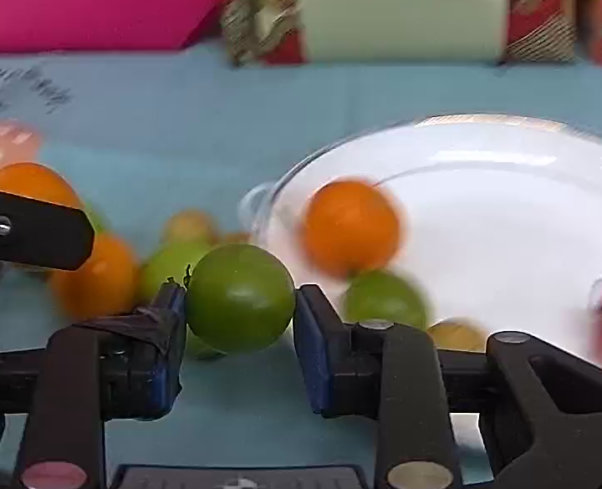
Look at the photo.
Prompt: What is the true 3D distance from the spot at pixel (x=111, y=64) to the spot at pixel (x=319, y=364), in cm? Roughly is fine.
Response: 39

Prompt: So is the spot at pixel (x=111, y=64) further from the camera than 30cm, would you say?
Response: Yes

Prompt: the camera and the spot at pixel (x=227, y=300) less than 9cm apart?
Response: No

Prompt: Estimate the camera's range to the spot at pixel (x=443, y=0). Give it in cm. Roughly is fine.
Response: 37

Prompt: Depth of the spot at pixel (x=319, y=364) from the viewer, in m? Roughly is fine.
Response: 0.10

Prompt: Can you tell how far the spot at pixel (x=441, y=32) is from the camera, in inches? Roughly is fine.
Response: 15

